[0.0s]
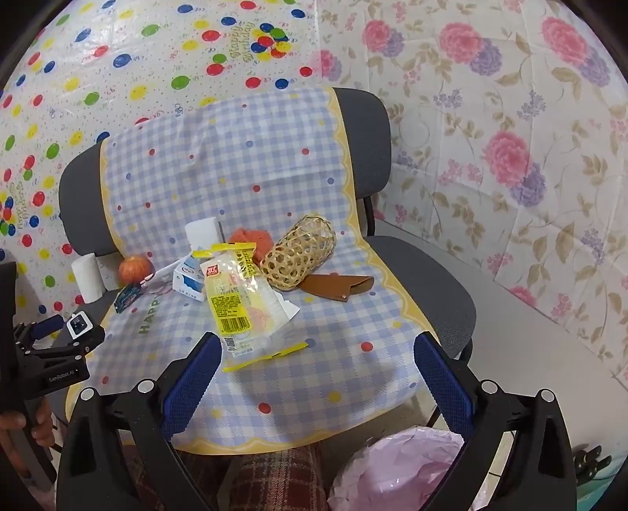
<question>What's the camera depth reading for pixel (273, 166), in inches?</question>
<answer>Roughly 18.3 inches from the viewpoint.</answer>
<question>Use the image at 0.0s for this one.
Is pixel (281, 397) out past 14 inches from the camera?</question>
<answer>no</answer>
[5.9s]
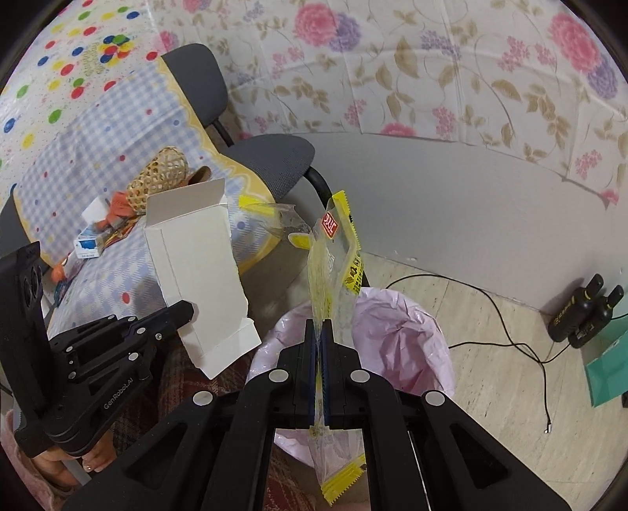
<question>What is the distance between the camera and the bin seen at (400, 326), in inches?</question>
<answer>13.6 inches from the camera.</answer>
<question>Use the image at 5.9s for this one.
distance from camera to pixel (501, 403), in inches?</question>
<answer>The depth is 15.0 inches.</answer>
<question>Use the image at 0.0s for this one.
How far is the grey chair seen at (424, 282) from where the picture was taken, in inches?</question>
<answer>It's about 14.8 inches away.</answer>
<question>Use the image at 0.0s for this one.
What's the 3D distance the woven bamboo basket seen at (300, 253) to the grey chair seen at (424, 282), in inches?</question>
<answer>roughly 8.3 inches</answer>
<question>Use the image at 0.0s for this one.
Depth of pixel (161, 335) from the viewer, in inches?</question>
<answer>Maybe 12.0 inches.</answer>
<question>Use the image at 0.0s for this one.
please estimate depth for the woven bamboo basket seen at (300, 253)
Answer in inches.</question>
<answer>14.4 inches from the camera.</answer>
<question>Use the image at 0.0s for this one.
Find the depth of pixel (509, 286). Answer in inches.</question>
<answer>That's 16.5 inches.</answer>
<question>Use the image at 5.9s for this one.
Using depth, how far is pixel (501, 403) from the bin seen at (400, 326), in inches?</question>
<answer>Roughly 15.6 inches in a straight line.</answer>
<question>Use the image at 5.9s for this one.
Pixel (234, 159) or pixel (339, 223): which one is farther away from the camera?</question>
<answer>pixel (234, 159)</answer>
